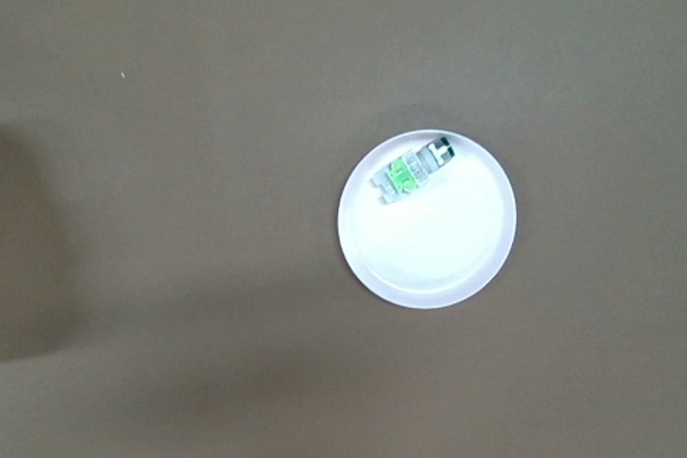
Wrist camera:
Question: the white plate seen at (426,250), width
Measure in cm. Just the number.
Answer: 18.3

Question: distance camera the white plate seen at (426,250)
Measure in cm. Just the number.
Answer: 60.4

